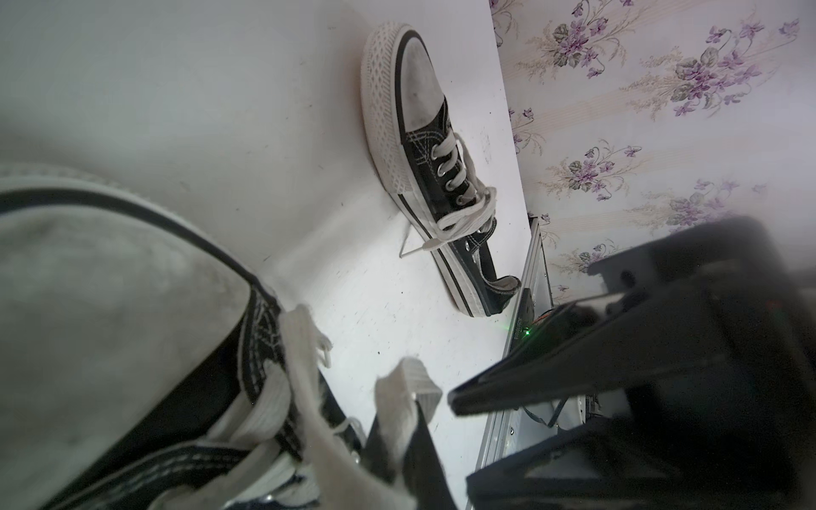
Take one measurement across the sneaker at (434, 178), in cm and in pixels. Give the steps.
True span ≈ 24.4 cm
Endpoints: (368, 37), (498, 312)
Span in pixels = √((498 − 368)² + (312 − 37)²) = 304 px
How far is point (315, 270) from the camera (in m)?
0.15
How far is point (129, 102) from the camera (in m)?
0.09
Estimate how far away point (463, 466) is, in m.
0.30
